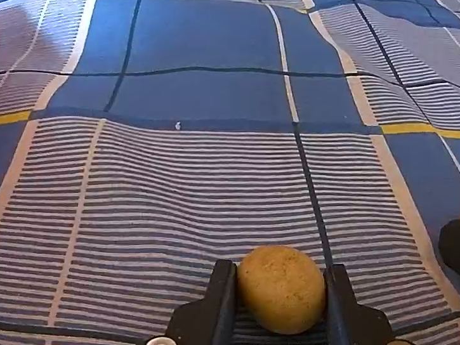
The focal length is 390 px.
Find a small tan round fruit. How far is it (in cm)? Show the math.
Location: (282, 289)
Edge pixels: (281, 245), (281, 335)
Apparent span = 335 − 245 = 90 px
Physical span ≈ 2.7 cm
Distance from the camera = focal length × physical span ÷ apparent span = 390 × 2.7 ÷ 90 = 11.7 cm
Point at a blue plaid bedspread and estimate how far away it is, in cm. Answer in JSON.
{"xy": [186, 175], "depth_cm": 15.8}
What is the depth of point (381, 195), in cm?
16.4
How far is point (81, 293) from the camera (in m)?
0.112
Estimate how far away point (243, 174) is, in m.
0.163
